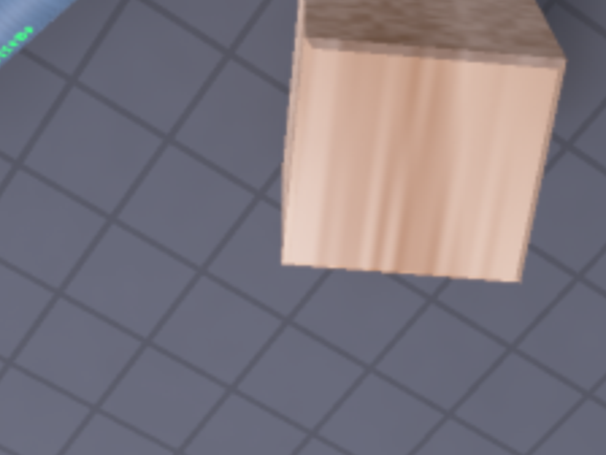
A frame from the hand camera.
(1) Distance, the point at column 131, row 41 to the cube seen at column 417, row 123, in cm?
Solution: 6 centimeters
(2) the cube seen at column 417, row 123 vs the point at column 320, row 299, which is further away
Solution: the point at column 320, row 299
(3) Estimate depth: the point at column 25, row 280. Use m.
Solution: 0.23 meters
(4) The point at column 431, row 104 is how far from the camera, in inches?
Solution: 7 inches
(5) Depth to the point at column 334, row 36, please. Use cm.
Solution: 17 centimeters
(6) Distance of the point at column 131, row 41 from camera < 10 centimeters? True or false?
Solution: false
